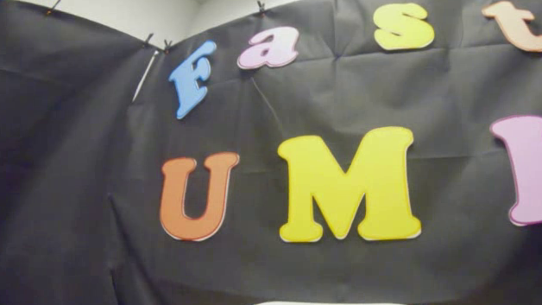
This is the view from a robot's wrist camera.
**Question:** What distance is the spot at pixel (136, 128) from the camera at?
a: 109.3 centimeters
b: 513.0 centimeters
c: 183.0 centimeters
d: 306.4 centimeters
**Answer:** a

**Question:** What distance is the spot at pixel (146, 238) from the camera at?
a: 51.8 centimeters
b: 87.3 centimeters
**Answer:** b

**Question:** What distance is the spot at pixel (529, 191) from the camera at?
a: 40.1 centimeters
b: 82.1 centimeters
**Answer:** a

